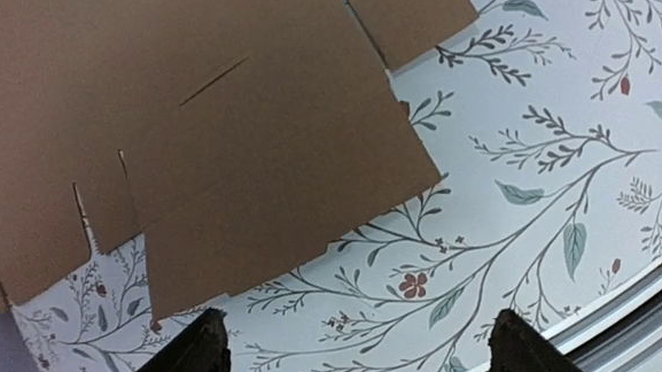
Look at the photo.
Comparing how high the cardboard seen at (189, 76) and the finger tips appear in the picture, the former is higher.
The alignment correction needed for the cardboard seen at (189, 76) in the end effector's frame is 0.109 meters to the left and 0.022 meters up.
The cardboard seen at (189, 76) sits 0.198 meters from the gripper's fingertips.
